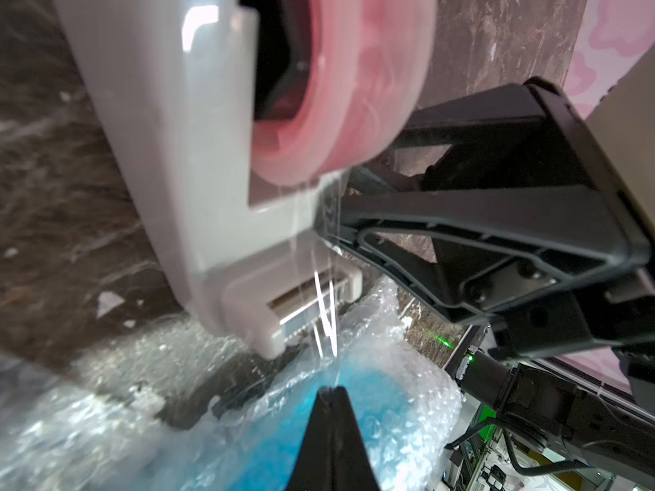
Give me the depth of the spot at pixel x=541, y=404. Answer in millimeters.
About 341 mm.

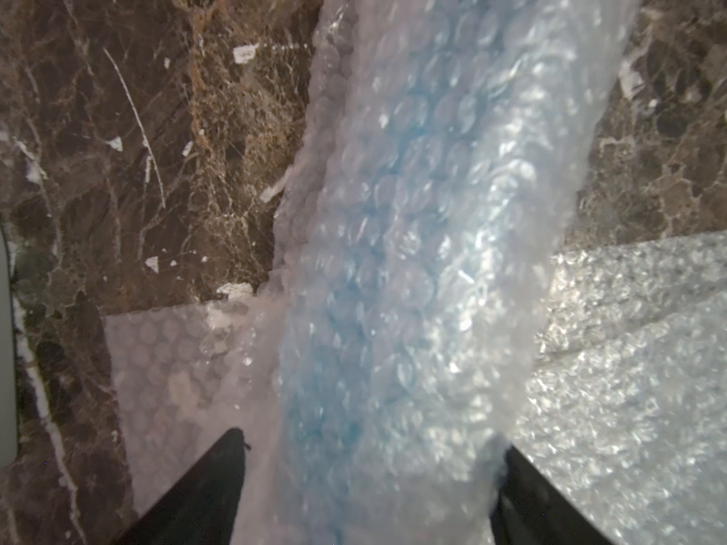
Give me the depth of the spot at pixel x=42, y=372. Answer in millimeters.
About 142 mm.

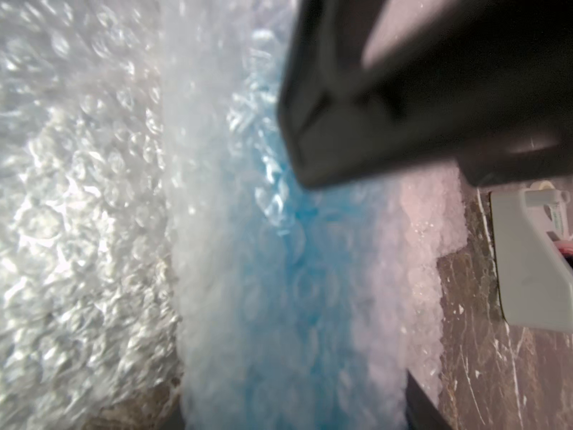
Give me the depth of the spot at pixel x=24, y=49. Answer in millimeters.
About 83 mm.

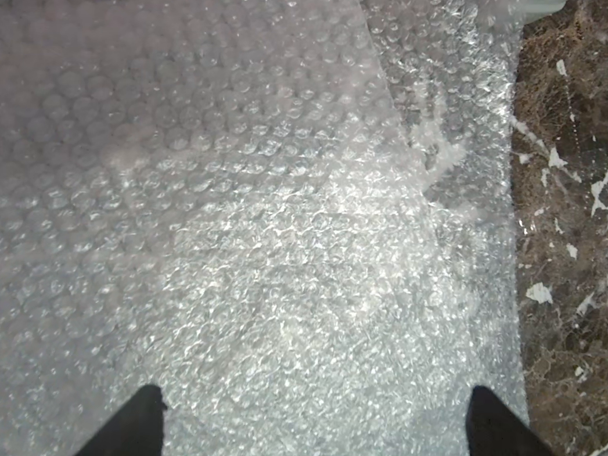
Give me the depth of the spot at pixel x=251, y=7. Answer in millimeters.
About 182 mm.

